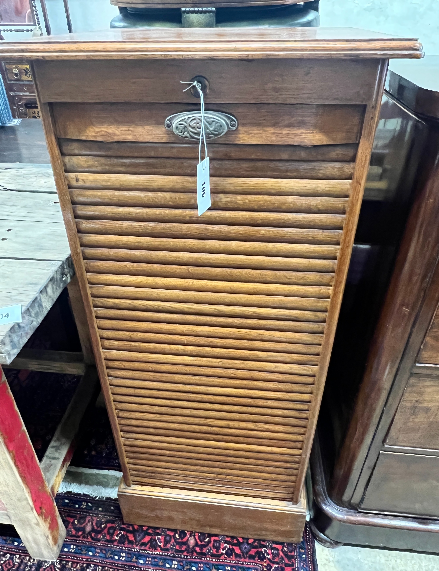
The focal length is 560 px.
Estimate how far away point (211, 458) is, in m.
1.122
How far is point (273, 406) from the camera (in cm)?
101.2
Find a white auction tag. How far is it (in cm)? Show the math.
Pixel: (203, 186)
Opposite edges: (200, 215), (207, 156)
Apparent span = √((207 − 200)² + (215 − 156)²) = 59 px
Physical span ≈ 8.3 cm
Distance from the camera = focal length × physical span ÷ apparent span = 560 × 8.3 ÷ 59 = 78.8 cm
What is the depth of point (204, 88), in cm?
71.1
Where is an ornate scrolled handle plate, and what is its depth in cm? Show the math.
Pixel: (194, 124)
Opposite edges: (164, 125), (237, 124)
Apparent span = √((237 − 164)² + (125 − 124)²) = 73 px
Physical span ≈ 9.7 cm
Distance from the camera = focal length × physical span ÷ apparent span = 560 × 9.7 ÷ 73 = 74.4 cm
